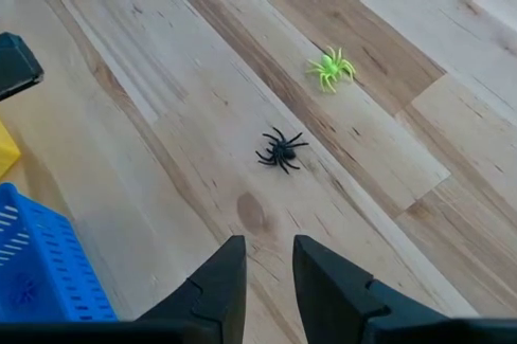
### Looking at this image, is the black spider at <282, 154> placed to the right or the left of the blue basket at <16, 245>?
right

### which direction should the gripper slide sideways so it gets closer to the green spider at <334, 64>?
right

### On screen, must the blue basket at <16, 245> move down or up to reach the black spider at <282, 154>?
up

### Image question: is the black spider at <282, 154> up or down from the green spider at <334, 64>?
down

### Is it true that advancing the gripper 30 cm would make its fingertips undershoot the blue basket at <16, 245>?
no

